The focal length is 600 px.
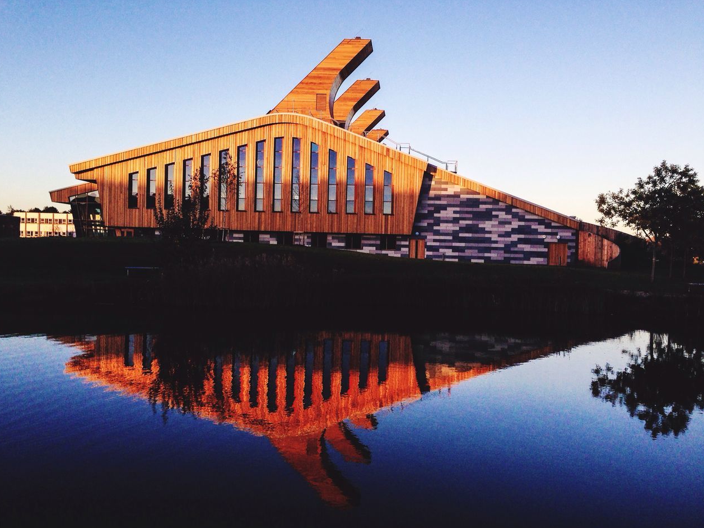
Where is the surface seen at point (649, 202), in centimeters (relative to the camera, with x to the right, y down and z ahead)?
(1733, -355, 3494)

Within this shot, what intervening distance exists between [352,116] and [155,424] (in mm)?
45464

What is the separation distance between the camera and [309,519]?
4.95m

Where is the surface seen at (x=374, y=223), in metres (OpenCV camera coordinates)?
(1.57, -2.79, 41.01)

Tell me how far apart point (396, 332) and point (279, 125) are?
1139 inches

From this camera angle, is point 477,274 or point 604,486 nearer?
point 604,486

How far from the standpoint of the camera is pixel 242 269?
65.2 ft

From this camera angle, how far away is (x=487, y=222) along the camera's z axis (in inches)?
1576

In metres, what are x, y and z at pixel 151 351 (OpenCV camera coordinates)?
(-3.93, 1.72, 11.77)

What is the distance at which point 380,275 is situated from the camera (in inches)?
850

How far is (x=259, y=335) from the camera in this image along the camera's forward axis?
13871 mm

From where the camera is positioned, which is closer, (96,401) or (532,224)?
(96,401)

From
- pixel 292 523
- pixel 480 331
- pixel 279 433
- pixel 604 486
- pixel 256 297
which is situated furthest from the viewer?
pixel 256 297

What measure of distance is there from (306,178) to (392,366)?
103ft

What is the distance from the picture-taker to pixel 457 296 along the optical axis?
2101 centimetres

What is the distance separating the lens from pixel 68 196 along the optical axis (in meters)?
46.0

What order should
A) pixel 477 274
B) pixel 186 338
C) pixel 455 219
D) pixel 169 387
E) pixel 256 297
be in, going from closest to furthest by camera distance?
1. pixel 169 387
2. pixel 186 338
3. pixel 256 297
4. pixel 477 274
5. pixel 455 219

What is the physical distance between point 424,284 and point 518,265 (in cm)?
1580

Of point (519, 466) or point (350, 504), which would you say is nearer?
point (350, 504)

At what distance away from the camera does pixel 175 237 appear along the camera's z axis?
21.2 meters

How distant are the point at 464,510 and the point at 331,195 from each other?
37019mm

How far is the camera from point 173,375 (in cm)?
974

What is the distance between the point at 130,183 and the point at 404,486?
41.8 metres
